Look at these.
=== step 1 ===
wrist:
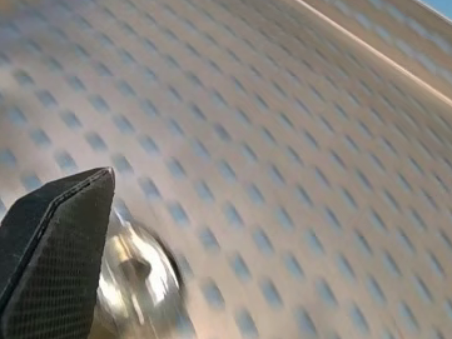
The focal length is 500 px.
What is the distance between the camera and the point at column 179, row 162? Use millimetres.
197 mm
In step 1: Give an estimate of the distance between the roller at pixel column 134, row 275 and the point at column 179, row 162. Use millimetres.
54 mm
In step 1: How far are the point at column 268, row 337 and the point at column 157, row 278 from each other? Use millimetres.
42 mm
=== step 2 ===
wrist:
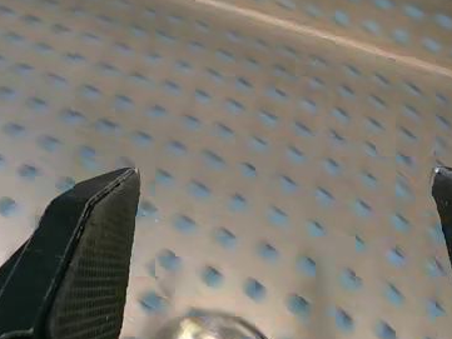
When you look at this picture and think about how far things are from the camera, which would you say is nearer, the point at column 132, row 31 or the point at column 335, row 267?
the point at column 335, row 267
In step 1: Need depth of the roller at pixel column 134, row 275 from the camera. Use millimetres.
160 mm
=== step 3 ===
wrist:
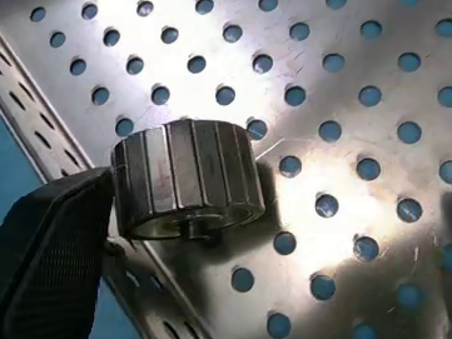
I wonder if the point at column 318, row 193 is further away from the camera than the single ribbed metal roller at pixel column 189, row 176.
yep
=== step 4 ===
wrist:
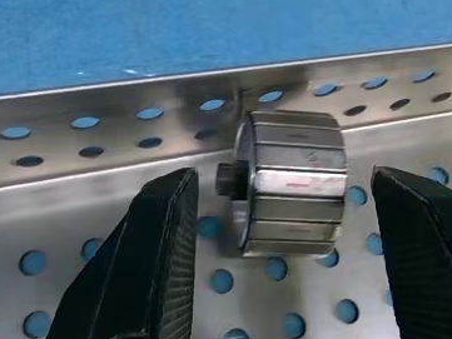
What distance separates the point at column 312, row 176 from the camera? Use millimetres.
107 mm
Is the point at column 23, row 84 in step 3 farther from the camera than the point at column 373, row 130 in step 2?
nope
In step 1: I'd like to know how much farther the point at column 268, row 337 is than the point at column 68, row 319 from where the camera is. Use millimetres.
91 mm
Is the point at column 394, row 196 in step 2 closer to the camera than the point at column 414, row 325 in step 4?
nope
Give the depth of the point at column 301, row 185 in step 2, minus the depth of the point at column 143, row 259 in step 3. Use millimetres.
62 mm
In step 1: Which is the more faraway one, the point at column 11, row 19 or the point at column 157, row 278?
the point at column 11, row 19
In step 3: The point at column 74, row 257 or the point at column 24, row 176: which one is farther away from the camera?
the point at column 24, row 176
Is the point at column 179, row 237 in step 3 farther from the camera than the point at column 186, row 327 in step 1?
nope
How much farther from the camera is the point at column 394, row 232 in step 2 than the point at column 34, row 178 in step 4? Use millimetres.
50 mm
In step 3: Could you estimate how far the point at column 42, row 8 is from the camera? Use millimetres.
165 mm
